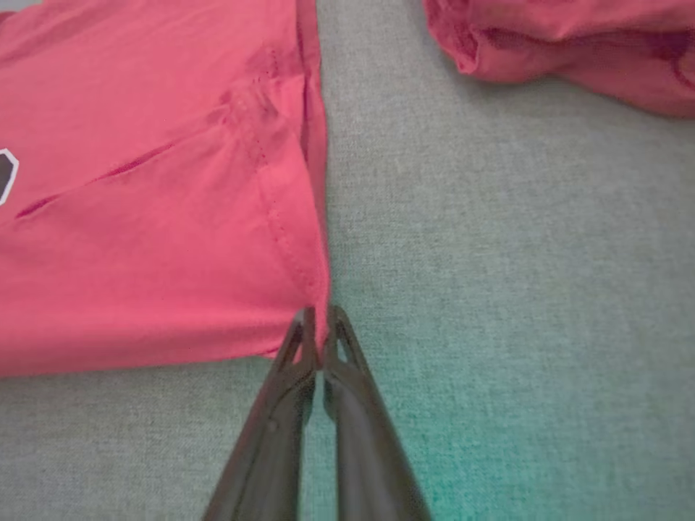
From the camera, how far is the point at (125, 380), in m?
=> 0.114 meters
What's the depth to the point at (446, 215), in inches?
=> 5.4 inches
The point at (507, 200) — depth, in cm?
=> 13.9 centimeters
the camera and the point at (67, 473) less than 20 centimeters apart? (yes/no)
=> Yes
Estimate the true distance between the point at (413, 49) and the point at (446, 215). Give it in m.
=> 0.096 meters
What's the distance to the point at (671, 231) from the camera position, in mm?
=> 134 millimeters
